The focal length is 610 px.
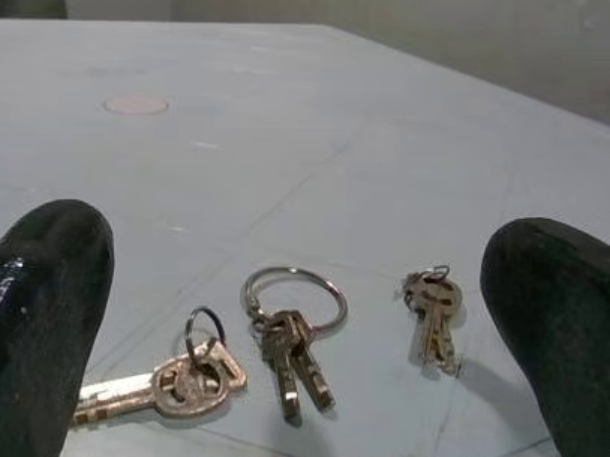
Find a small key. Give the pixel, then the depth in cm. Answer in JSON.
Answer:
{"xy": [432, 313], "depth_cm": 25.1}

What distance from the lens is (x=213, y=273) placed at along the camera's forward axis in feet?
0.853

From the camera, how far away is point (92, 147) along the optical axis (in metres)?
0.371

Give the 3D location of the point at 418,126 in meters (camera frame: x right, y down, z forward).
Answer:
(0.090, -0.081, 0.485)

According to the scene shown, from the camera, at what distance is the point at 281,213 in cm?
32.0

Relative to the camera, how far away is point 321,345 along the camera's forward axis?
0.750 feet

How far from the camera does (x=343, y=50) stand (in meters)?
0.752

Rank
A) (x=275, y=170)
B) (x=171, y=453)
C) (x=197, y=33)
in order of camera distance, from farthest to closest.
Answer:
(x=197, y=33), (x=275, y=170), (x=171, y=453)

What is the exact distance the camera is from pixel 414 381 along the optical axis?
219 mm

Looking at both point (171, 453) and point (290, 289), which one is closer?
point (171, 453)

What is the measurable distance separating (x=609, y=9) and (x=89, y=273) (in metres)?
0.708

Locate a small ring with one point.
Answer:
[191, 346]

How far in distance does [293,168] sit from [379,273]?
0.403 feet

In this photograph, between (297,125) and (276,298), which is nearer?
(276,298)

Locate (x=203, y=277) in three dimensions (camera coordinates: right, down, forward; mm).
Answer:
(-43, 20, 256)

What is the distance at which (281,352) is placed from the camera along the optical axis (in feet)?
0.713

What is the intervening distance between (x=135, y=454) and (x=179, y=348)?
47mm

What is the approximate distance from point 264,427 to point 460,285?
0.123 meters

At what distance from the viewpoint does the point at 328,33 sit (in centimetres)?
82.1
